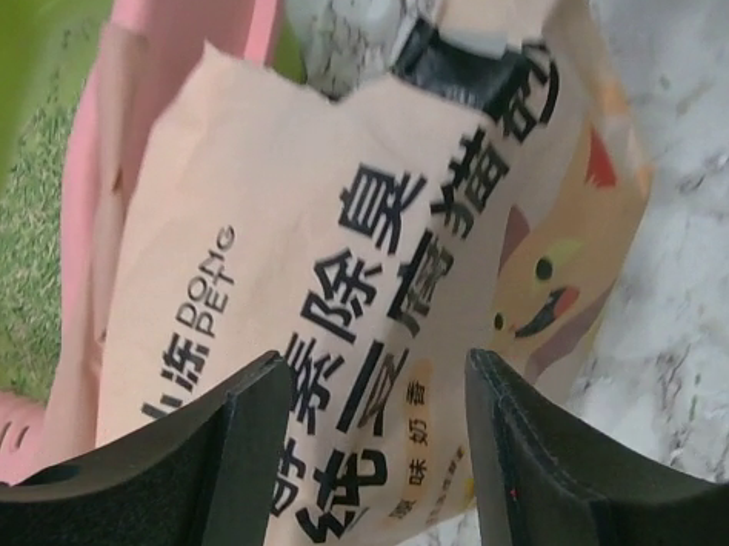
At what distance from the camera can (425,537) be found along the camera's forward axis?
1.036 feet

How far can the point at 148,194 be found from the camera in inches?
7.76

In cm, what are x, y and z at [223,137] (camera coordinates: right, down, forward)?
(-4.3, -4.1, 18.8)

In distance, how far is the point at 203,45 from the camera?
281mm

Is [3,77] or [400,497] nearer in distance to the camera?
[400,497]

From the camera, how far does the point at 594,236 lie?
22.3 cm

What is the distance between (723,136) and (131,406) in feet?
0.952

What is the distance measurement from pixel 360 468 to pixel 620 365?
179 millimetres

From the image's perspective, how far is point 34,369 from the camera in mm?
429

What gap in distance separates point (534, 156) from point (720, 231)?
0.517 ft

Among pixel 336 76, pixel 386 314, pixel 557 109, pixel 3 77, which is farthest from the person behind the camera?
pixel 3 77

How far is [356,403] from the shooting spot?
162 mm

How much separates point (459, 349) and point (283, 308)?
57 mm

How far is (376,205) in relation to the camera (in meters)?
0.167

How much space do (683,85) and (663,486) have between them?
0.962ft

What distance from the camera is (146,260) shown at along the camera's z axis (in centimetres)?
19.2

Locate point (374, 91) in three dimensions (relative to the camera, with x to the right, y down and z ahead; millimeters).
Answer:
(3, -52, 174)

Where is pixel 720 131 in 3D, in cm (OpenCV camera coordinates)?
(17.7, -7.1, 28.9)

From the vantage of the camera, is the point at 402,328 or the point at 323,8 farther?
the point at 323,8

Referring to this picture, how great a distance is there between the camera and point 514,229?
19.1cm

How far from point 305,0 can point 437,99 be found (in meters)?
0.266

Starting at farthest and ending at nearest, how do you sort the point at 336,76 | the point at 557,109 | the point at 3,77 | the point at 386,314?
1. the point at 3,77
2. the point at 336,76
3. the point at 557,109
4. the point at 386,314
